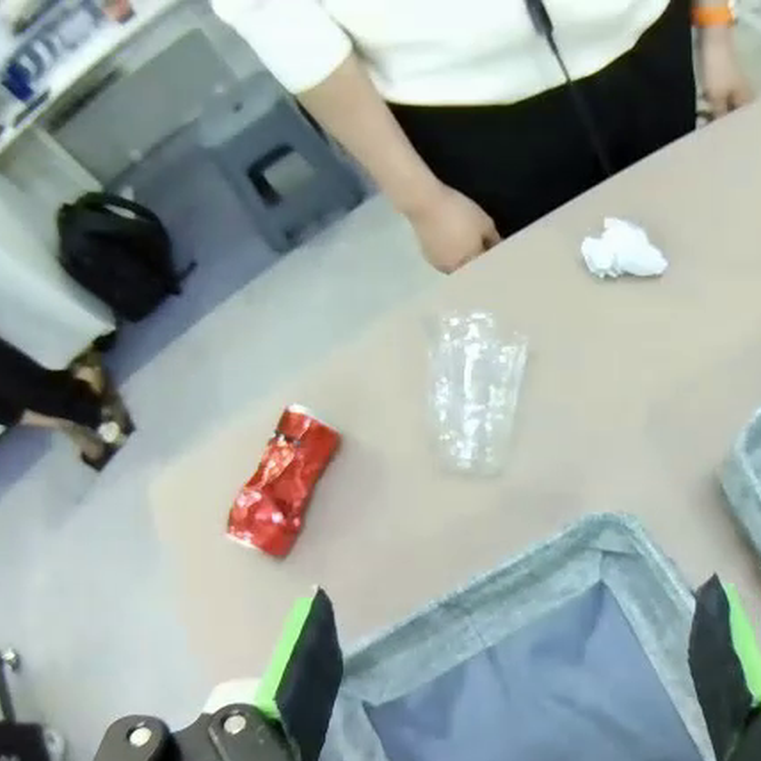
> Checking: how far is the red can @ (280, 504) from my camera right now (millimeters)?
approx. 517 millimeters
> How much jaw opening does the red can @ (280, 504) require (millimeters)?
approx. 53 millimeters
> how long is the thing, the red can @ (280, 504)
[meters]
approx. 0.120 meters
